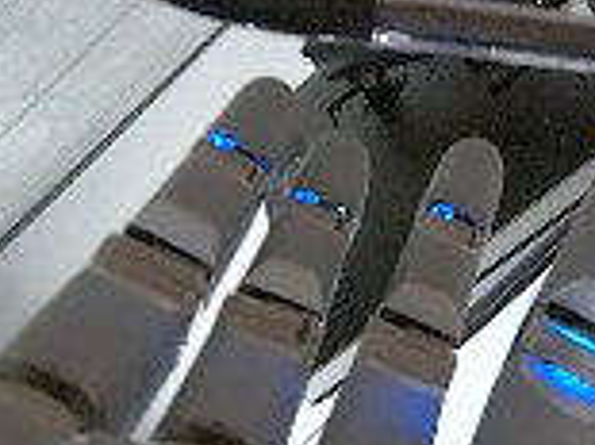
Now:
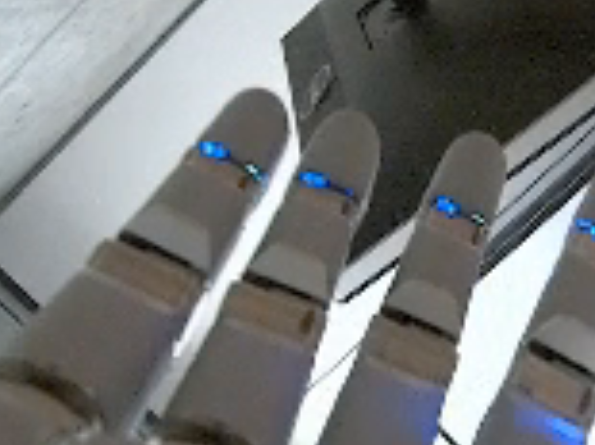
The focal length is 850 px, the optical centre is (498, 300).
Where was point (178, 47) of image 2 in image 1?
[146, 127]
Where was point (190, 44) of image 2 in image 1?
[156, 124]
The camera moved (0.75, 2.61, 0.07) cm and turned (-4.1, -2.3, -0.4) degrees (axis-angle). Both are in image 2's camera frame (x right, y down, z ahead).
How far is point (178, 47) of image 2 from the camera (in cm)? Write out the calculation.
Match in image 1: (146, 127)
Lens distortion: small, but non-square pixels can throw off triangulation
Depth by eye ≈ 221.0 cm
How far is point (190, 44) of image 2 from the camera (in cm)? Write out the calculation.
Match in image 1: (156, 124)
Lens distortion: small, but non-square pixels can throw off triangulation
Depth by eye ≈ 221.0 cm
